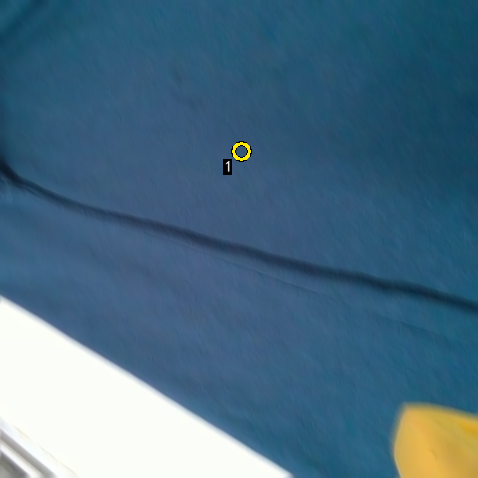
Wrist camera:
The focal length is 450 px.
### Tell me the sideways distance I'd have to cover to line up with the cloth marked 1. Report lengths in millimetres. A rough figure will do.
Right: 40 millimeters.

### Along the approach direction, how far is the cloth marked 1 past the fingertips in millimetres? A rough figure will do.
189 millimeters.

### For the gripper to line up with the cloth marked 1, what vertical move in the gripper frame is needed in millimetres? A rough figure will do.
Up: 16 millimeters.

